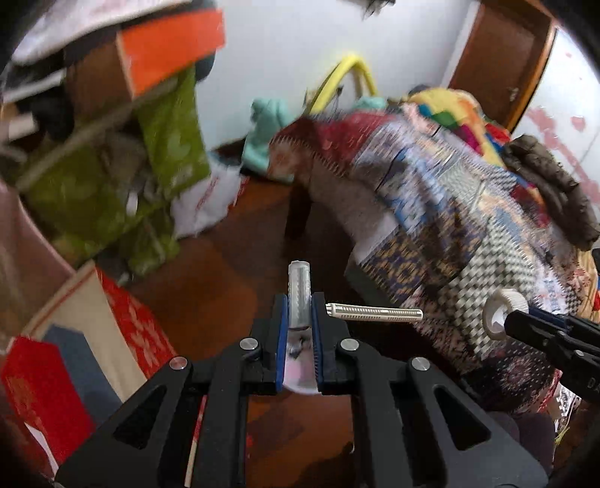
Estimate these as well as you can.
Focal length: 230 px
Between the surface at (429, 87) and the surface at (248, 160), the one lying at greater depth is the surface at (429, 87).
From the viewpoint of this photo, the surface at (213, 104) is 31.6 in away.
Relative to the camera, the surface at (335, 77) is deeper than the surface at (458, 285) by 26.3 in.
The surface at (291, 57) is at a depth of 32.8 in.
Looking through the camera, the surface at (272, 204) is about 36.6 in away.
